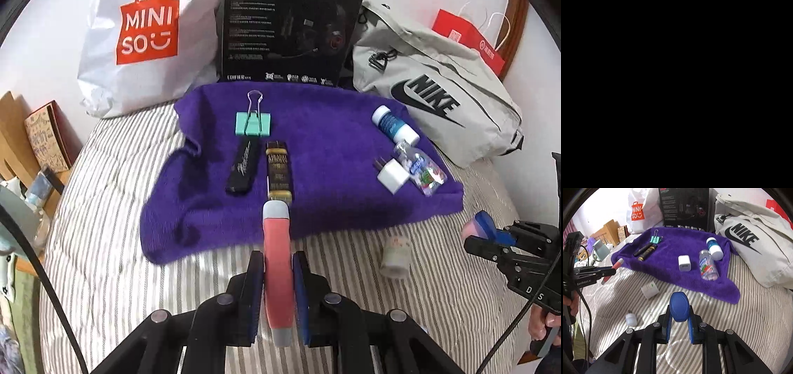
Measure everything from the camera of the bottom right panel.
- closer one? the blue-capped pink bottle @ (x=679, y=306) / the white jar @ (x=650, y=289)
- the blue-capped pink bottle
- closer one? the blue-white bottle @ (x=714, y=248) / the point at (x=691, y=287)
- the point at (x=691, y=287)
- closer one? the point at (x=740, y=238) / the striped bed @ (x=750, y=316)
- the striped bed @ (x=750, y=316)
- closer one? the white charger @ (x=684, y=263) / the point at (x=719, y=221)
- the white charger @ (x=684, y=263)
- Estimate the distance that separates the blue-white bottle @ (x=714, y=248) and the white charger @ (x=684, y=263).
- 9.5 cm
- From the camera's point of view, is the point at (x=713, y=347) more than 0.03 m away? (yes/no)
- yes
